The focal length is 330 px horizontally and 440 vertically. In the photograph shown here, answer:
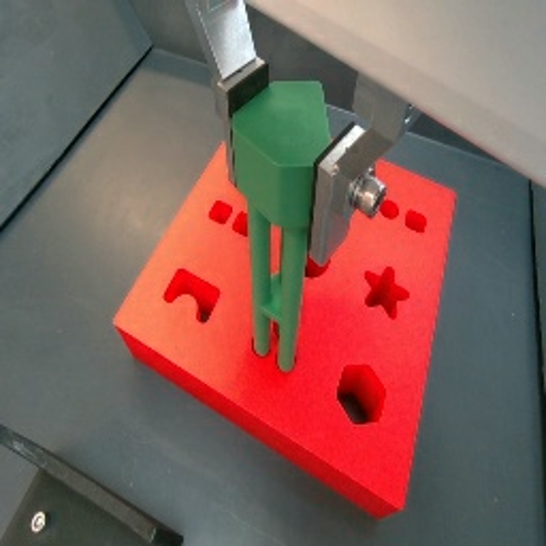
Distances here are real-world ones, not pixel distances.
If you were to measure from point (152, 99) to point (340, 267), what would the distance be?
32.6 cm

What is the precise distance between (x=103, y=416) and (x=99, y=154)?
24.7cm

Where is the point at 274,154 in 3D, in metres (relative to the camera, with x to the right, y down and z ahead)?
(0.003, -0.032, 0.118)

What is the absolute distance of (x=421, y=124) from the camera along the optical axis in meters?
0.420

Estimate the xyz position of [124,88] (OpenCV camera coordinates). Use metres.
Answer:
(-0.198, -0.193, 0.460)

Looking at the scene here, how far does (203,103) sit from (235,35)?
1.145 feet

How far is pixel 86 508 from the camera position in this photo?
24.1cm

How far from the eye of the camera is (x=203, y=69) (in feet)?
1.578

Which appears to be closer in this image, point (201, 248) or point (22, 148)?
point (201, 248)

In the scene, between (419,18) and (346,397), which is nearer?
(419,18)

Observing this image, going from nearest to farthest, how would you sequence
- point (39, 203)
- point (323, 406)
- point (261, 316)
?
1. point (261, 316)
2. point (323, 406)
3. point (39, 203)

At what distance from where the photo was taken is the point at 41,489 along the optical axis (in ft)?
0.806

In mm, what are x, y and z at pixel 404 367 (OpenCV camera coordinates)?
(101, 53, 245)

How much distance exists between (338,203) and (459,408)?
0.244m

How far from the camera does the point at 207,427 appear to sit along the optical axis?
273 mm

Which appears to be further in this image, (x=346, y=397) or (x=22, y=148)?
(x=22, y=148)

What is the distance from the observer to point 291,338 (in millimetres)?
204

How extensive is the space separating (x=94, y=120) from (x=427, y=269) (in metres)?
0.417

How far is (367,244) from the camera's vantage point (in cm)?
29.2

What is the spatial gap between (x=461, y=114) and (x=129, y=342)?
26.5 cm

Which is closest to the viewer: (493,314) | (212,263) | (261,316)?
(261,316)

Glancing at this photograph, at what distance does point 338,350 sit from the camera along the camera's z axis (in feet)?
0.819

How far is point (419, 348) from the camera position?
0.825 feet
